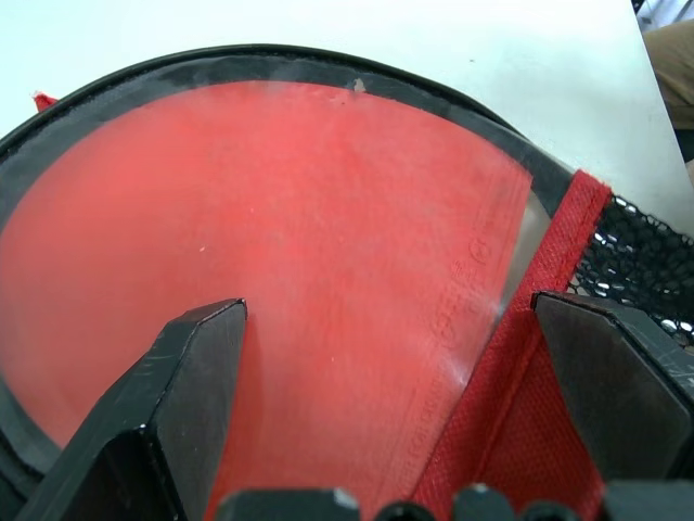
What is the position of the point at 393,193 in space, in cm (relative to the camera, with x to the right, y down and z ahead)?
(1.4, -2.1, 12.9)

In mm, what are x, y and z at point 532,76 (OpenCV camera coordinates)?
(90, -91, 206)

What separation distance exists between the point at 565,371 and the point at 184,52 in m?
0.161

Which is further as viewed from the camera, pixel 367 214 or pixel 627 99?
pixel 627 99

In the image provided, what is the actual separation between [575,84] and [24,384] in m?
0.241

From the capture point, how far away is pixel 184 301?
0.108 meters

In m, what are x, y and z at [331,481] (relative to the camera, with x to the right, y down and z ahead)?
(-0.003, 0.046, 0.090)

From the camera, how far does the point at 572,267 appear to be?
0.116 meters

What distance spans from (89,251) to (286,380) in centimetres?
6.3

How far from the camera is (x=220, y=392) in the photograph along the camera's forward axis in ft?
0.278

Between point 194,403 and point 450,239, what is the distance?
0.266 ft

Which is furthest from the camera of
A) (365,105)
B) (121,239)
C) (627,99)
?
(627,99)

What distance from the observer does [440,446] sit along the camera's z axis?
0.092m

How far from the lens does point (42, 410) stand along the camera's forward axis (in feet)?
0.293

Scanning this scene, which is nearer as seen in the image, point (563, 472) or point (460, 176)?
point (563, 472)

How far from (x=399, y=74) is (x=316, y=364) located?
4.45 inches

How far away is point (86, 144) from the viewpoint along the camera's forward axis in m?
0.130

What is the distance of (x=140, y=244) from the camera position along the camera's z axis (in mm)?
115

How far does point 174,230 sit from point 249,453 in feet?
0.204

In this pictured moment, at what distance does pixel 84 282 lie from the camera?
4.24 inches

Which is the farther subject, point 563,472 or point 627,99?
point 627,99

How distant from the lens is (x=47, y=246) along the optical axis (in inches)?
4.37

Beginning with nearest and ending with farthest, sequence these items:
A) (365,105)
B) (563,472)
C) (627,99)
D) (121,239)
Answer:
(563,472) → (121,239) → (365,105) → (627,99)
